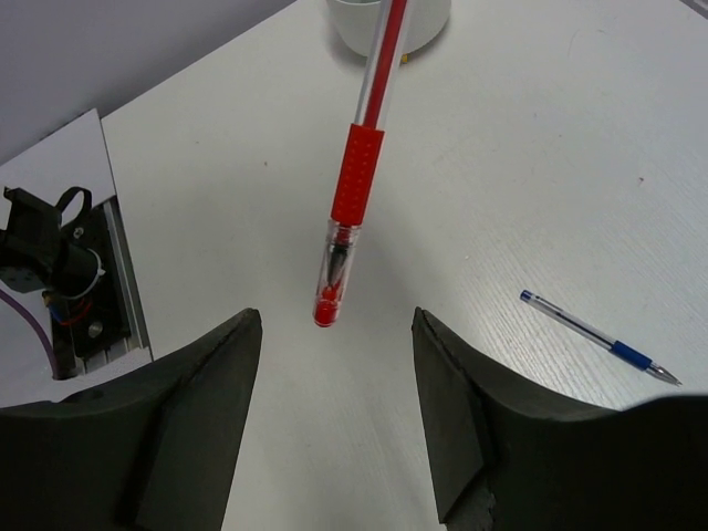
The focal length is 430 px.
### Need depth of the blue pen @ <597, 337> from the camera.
Around 0.364 m.

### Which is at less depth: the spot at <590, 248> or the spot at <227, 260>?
The spot at <590, 248>.

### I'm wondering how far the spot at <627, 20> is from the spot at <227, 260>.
Around 0.523 m.

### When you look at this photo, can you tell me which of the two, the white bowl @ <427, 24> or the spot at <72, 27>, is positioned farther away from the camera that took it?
The spot at <72, 27>.

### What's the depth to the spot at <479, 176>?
Around 0.454 m.

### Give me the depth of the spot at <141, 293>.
Around 0.520 m.

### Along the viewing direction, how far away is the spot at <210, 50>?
Around 0.681 m.

